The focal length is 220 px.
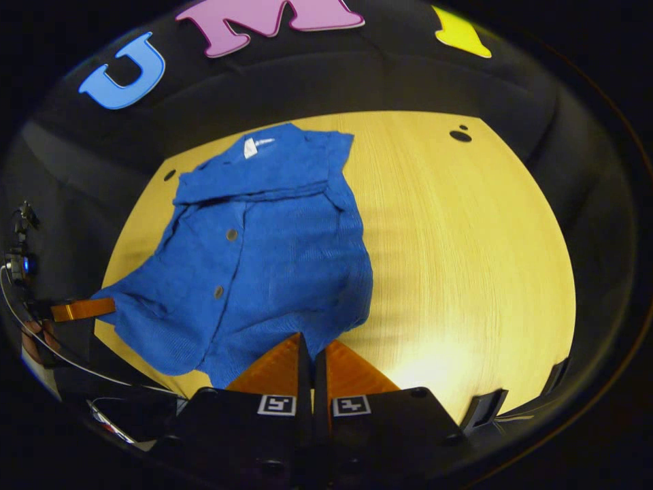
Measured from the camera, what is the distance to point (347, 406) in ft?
0.198

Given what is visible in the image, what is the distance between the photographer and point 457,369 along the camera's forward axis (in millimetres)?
187

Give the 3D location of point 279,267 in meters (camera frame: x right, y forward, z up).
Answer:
(-0.065, 0.296, -0.036)

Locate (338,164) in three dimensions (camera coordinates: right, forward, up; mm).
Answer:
(25, 384, 171)

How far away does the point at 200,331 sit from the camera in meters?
0.251

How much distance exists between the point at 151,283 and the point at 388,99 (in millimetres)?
744

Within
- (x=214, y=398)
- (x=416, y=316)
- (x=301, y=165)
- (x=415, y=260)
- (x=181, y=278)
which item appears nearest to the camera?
(x=214, y=398)

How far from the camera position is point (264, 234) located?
0.335 metres

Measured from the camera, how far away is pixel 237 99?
0.430 meters

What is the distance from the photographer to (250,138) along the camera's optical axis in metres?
0.511

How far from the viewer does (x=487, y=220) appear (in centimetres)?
27.7

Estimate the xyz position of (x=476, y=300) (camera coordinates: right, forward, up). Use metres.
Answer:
(0.197, 0.226, -0.078)

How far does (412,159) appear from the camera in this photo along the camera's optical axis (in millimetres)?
373

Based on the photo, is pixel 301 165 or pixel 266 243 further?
pixel 301 165

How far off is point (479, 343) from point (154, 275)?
1.821 feet

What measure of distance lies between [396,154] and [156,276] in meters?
0.547

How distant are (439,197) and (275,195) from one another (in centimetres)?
27.6

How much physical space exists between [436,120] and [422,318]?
55.6 centimetres

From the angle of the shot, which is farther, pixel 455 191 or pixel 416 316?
pixel 455 191

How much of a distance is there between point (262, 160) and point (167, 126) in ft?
1.410

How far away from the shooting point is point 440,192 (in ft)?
1.056

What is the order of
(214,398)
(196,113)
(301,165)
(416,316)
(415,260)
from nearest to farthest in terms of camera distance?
(214,398)
(416,316)
(415,260)
(301,165)
(196,113)

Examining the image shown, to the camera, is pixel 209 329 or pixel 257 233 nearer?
pixel 209 329
